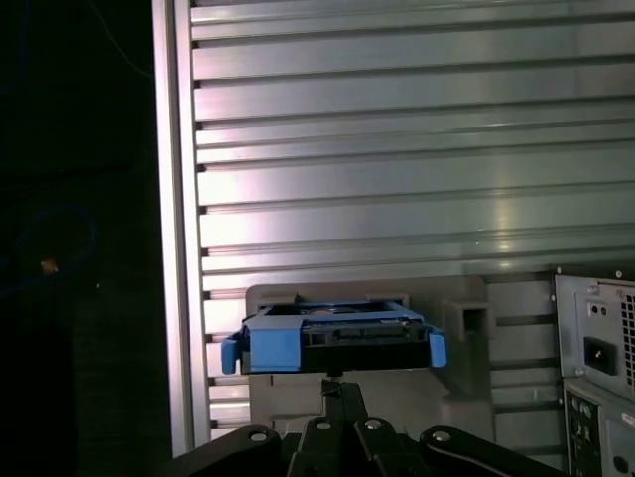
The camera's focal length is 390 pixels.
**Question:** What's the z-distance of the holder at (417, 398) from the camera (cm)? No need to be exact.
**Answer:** That's 35 cm.

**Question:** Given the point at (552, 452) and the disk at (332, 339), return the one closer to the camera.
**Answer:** The closer one is the disk at (332, 339).

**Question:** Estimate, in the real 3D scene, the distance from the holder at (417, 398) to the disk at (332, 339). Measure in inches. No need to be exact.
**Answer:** My estimate is 7 in.

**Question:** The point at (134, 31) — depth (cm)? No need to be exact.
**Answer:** Close to 122 cm.

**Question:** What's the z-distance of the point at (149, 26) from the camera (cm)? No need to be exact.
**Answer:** The camera is 122 cm from the point at (149, 26).

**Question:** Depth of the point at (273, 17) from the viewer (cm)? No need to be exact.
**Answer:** I'd estimate 37 cm.

